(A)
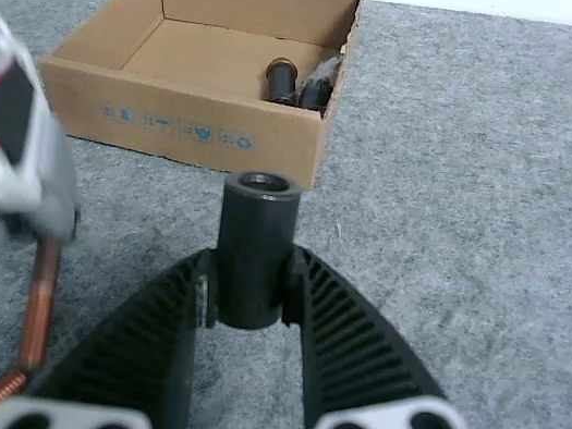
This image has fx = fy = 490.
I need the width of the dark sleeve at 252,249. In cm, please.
About 1.7 cm.
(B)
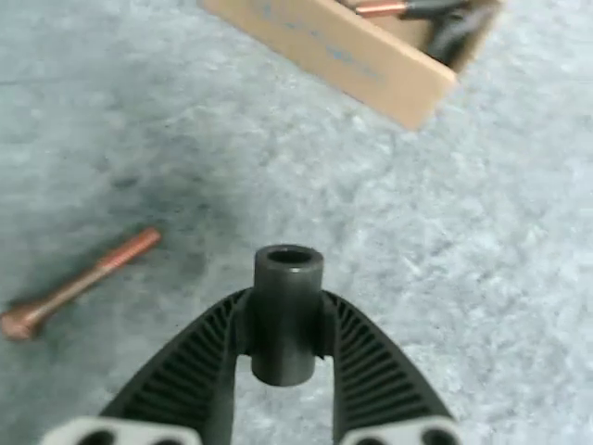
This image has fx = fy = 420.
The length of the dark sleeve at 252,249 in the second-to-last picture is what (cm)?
About 3.8 cm.
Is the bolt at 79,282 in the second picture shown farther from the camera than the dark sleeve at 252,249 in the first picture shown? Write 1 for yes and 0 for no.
1
